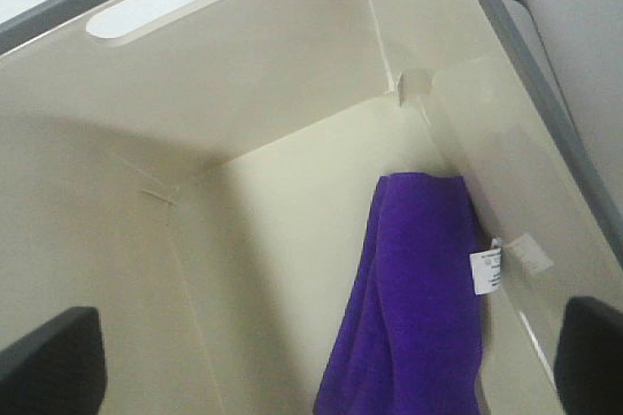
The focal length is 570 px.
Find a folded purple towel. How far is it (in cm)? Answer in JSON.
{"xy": [413, 313], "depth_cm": 34.6}
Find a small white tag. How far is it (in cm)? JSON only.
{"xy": [486, 270], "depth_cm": 35.6}
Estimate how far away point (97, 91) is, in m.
0.30
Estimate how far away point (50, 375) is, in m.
0.10
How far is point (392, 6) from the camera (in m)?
0.32
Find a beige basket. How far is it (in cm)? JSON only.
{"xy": [190, 112], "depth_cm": 35.7}
